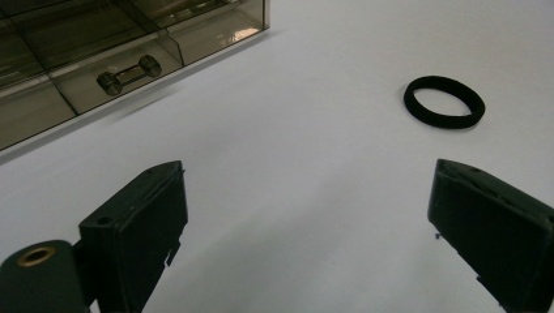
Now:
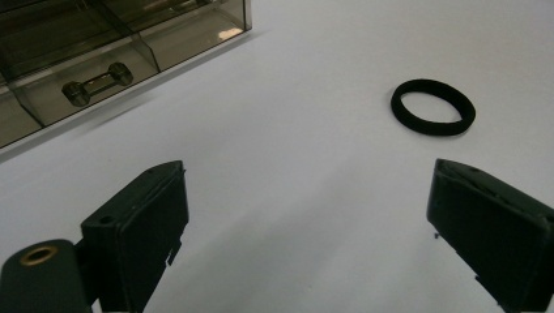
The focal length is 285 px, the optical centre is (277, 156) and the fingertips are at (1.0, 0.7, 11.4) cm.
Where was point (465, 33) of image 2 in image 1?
[473, 34]
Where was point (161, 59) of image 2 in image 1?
[185, 54]
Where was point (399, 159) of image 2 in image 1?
[412, 150]
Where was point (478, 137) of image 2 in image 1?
[488, 130]
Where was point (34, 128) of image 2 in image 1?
[69, 115]
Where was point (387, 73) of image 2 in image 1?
[399, 71]
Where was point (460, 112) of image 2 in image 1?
[469, 107]
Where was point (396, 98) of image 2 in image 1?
[409, 93]
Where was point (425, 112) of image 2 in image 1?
[437, 106]
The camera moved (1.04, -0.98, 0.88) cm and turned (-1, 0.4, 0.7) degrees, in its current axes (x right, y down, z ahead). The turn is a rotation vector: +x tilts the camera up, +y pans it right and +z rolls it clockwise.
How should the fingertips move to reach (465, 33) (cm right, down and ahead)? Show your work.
Same point in image 1: (473, 34)
Lens distortion: small
Corrected for the turn = (473, 34) rotated by (1, -0.4, -0.7) degrees = (470, 26)
Parallax in y = 26 - 33 = -7 px, too small to triangulate
Depth by eye ~ 23.3 cm
Right of the camera ~ 15.6 cm
Down from the camera ~ -10.3 cm
Offset = (right, down, depth) - fingertips = (15.6, -10.3, 23.3) - (1.0, 0.7, 11.4) = (14.6, -11.0, 11.9) cm
Between the fingers? no
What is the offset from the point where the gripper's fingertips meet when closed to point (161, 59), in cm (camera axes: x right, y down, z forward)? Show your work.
Same point in image 1: (185, 54)
Lens distortion: small
Corrected for the turn = (185, 54) rotated by (1, -0.4, -0.7) degrees = (181, 49)
Parallax in x = 181 - 161 = 20 px
Pixels from centre = 181 - 277 = -96 px
Depth = (focal length * move right - pixels from centre * move ahead) / parallax = (285 * 1.04 - (-96) * 0.88) / 20 = (296.4 - (-84.48)) / 20 = 380.88 / 20 = 19.0 cm
Right of the camera = (x - centre x) * depth / focal length = (161 - 277) * 19.0 / 285 = -7.7 cm
Down from the camera = (y - centre y) * depth / focal length = (59 - 156) * 19.0 / 285 = -6.5 cm
Offset = (right, down, depth) - fingertips = (-7.7, -6.5, 19.0) - (1.0, 0.7, 11.4) = (-8.7, -7.2, 7.6) cm
Between the fingers? no
